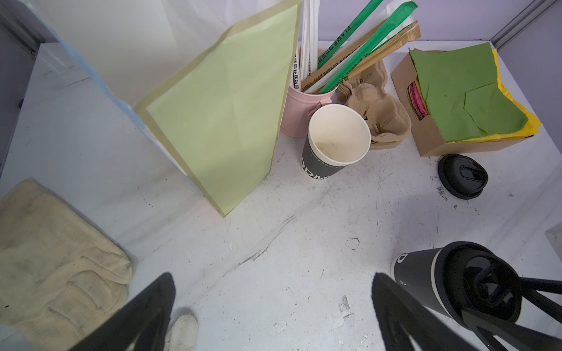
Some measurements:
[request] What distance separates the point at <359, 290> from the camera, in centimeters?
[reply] Roughly 31.3 cm.
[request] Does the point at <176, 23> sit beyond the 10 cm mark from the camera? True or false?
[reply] True.
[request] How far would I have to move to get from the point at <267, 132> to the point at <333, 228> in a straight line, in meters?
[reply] Roughly 0.212 m.
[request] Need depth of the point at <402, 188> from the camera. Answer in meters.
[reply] Roughly 0.381 m.
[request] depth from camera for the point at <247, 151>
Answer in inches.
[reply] Roughly 8.0 in.
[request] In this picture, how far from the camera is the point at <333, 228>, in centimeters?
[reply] Roughly 34.1 cm.
